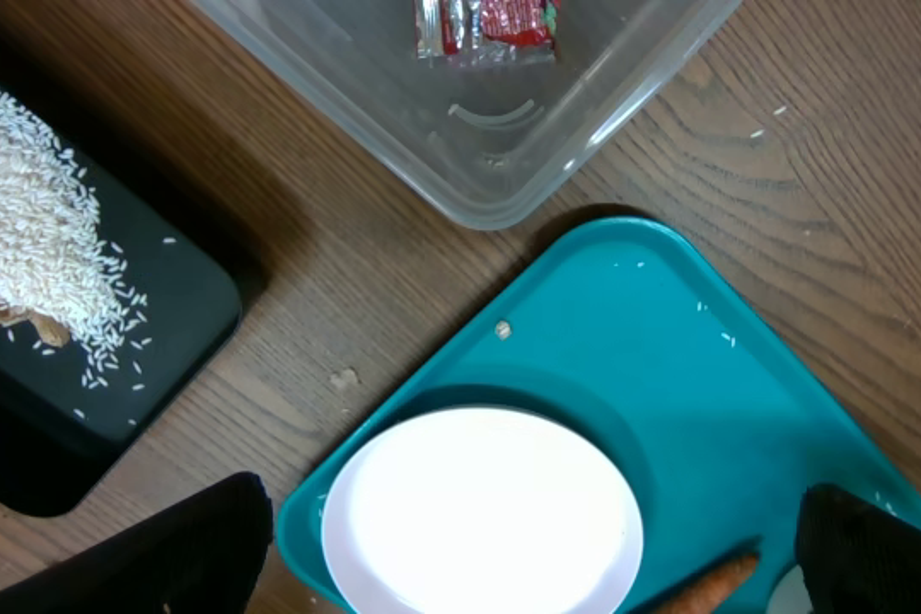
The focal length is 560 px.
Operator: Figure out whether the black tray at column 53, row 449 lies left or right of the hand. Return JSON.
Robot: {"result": "left"}
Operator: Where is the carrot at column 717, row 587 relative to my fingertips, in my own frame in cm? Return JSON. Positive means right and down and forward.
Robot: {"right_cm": 11.3, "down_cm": 23.3, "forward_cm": 16.0}
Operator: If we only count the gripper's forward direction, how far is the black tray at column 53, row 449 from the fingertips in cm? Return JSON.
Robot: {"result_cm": 17.6}
